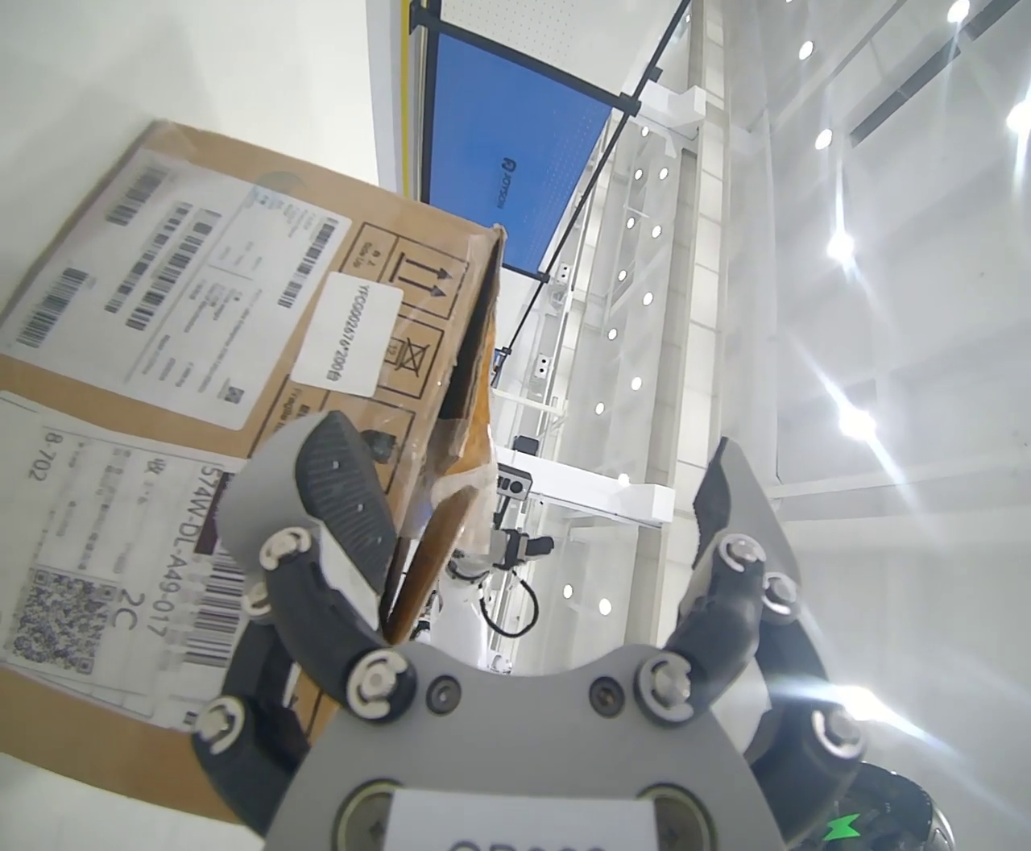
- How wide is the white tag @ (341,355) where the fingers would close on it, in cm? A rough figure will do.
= 3
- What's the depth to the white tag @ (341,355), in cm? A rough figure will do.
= 14
